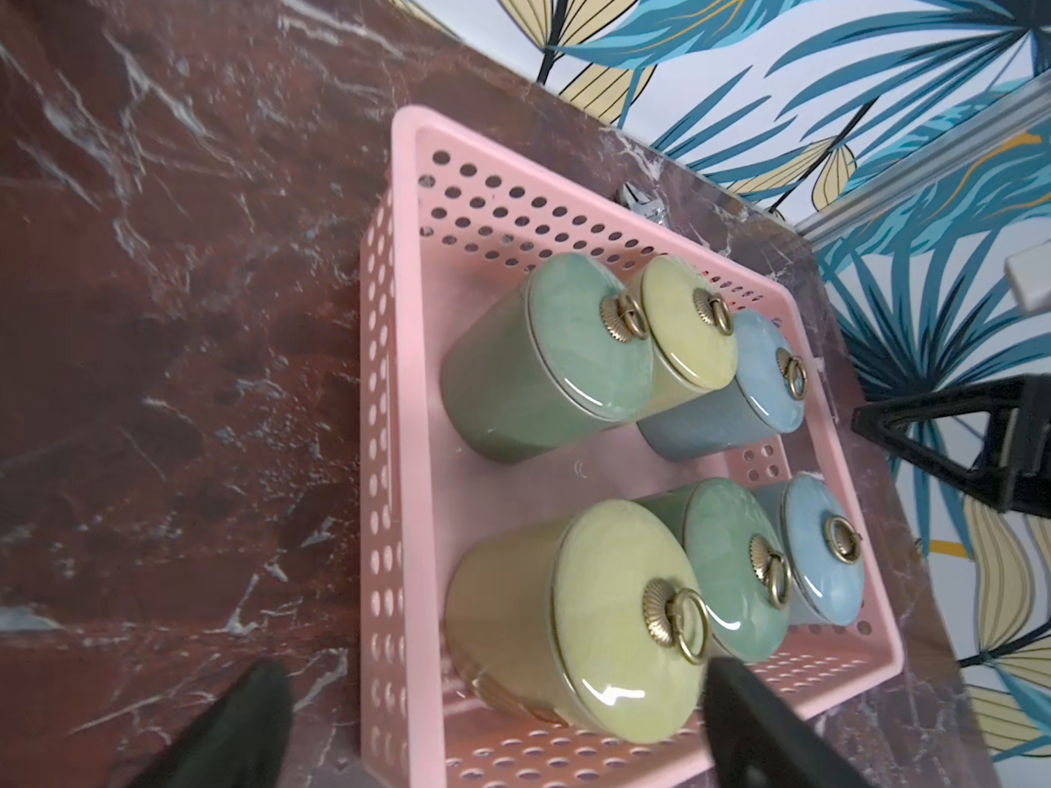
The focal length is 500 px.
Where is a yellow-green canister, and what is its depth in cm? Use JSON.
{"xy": [547, 372], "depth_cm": 21.0}
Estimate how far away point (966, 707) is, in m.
0.538
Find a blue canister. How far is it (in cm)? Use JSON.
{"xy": [748, 412], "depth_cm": 30.5}
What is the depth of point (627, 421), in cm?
23.3
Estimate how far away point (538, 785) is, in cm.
17.2
